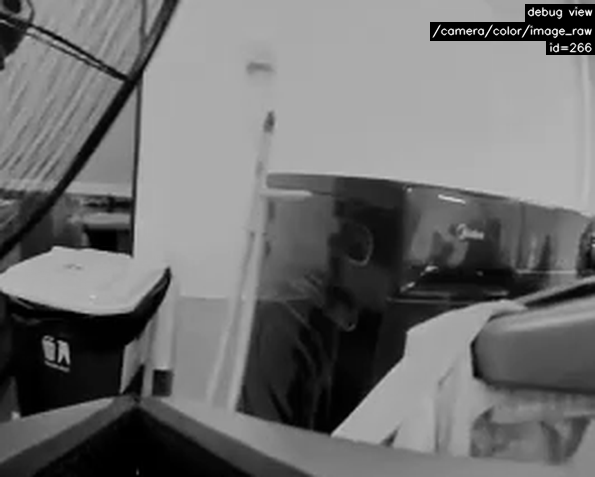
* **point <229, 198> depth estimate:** 1078 mm.
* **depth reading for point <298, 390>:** 637 mm.
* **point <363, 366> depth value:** 464 mm.
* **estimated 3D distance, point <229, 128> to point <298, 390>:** 778 mm.
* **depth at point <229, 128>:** 1045 mm.
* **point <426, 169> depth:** 1381 mm.
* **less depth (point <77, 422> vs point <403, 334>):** Point <77, 422>.
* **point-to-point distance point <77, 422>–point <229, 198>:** 1031 mm.
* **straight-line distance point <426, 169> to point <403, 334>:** 1063 mm.
